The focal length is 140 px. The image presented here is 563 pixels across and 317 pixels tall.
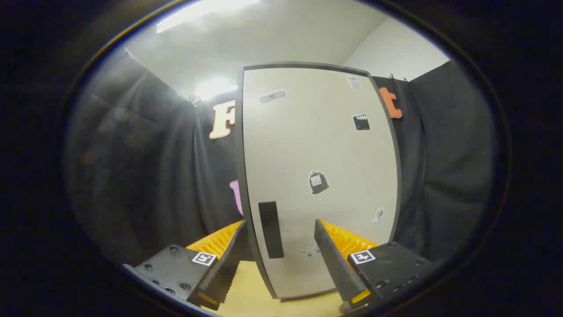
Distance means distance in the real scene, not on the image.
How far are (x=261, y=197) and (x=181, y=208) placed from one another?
72.9 centimetres

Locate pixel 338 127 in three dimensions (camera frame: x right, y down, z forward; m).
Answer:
(0.097, -0.076, 0.245)

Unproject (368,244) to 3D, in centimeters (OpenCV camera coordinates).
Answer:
(6.6, 7.2, 8.2)

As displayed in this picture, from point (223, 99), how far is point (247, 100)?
0.888 meters

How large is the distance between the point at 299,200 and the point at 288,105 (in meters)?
0.189

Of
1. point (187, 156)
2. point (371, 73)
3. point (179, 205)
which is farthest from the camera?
point (371, 73)

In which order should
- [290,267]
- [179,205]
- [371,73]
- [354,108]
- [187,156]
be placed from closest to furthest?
[290,267]
[354,108]
[179,205]
[187,156]
[371,73]

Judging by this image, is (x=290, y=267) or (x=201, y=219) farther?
(x=201, y=219)

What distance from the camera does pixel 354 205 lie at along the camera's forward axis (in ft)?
0.759

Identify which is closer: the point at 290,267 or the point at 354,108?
the point at 290,267

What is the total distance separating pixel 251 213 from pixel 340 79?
14.36 inches

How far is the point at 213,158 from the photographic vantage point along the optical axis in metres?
0.782

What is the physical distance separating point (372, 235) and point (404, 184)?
0.719m

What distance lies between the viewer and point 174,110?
2.217 ft

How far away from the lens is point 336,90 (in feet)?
0.832

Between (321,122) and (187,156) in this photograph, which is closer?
(321,122)

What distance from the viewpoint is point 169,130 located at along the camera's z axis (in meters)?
0.642

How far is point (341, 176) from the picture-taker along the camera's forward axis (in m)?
0.235

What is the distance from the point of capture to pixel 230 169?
76.4 centimetres

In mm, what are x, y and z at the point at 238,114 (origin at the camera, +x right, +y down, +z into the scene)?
(-82, -100, 231)

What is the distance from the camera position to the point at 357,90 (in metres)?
0.259

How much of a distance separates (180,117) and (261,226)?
967mm

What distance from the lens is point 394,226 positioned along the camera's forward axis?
23.7 centimetres
